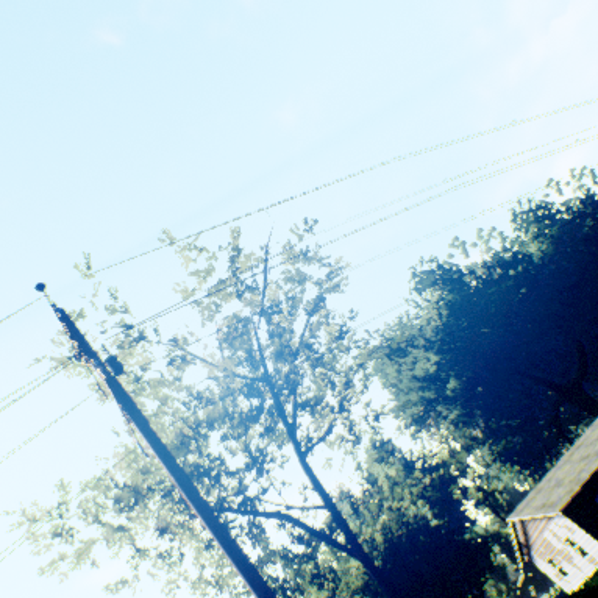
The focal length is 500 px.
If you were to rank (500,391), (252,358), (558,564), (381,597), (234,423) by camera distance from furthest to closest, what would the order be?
(500,391), (381,597), (558,564), (234,423), (252,358)

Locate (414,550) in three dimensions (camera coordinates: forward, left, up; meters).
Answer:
(54.60, -12.55, -27.75)

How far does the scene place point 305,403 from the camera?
22764mm

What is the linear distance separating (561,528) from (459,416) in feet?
80.0

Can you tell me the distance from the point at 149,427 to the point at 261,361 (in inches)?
604

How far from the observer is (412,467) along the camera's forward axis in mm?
76011

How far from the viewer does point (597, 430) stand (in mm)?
37073

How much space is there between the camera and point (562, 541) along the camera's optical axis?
32.7 meters

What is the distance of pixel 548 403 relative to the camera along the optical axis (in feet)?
227

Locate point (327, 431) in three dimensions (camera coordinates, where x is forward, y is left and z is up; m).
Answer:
(24.86, -1.36, -6.73)

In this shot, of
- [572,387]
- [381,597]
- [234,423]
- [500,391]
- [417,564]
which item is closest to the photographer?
[234,423]

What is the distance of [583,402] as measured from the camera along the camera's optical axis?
2547 inches

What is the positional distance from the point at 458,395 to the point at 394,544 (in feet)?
57.8

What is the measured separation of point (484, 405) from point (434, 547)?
17657 mm

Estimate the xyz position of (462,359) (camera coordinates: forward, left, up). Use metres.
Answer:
(60.79, -19.41, -7.53)

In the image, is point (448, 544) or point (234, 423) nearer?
point (234, 423)

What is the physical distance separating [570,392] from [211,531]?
226 feet

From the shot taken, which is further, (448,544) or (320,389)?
(448,544)

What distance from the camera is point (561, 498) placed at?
1223 inches

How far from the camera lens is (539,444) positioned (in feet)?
225

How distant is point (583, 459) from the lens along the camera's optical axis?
112 feet

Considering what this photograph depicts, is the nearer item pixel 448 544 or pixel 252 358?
pixel 252 358

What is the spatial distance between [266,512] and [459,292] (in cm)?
4606
